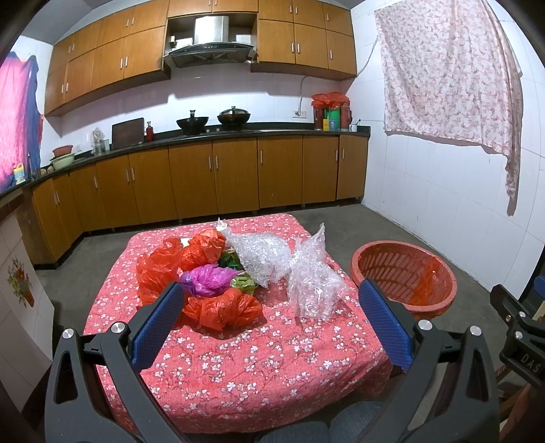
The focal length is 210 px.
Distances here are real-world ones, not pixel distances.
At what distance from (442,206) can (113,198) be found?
2.757 meters

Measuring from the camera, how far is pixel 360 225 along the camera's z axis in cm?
176.7

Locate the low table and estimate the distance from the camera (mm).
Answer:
(238, 368), 231 mm

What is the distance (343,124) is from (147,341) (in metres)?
2.486

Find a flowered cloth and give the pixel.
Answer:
(450, 75)

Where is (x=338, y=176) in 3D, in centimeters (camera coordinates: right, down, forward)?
(66.5, -46.2, 201.8)

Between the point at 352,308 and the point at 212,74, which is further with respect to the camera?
the point at 212,74

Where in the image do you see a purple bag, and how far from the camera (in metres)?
(208, 280), 0.344 metres

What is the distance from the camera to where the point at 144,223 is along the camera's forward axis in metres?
1.708

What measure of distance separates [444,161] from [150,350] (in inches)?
68.21

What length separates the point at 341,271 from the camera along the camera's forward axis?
0.427 m

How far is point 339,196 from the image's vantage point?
212.2 centimetres

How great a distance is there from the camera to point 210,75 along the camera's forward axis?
70.43 inches

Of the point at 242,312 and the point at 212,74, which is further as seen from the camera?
the point at 212,74

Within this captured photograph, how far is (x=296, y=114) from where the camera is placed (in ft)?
7.199

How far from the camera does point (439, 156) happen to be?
1.127 metres

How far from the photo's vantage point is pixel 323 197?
2079mm

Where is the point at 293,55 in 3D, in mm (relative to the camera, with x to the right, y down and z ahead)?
(213, -1642, 1584)

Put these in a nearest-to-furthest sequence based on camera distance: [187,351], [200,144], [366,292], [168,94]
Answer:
[366,292] < [187,351] < [200,144] < [168,94]

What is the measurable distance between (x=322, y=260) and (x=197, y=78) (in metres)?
2.304
